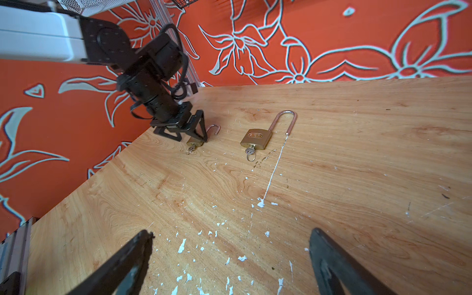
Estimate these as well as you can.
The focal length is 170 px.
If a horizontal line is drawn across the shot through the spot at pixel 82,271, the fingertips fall above it.
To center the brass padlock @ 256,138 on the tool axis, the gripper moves 2.4 inches to the right and 2.6 inches down.
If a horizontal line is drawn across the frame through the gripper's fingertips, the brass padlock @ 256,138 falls above it.
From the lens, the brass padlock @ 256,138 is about 14.0 inches away.
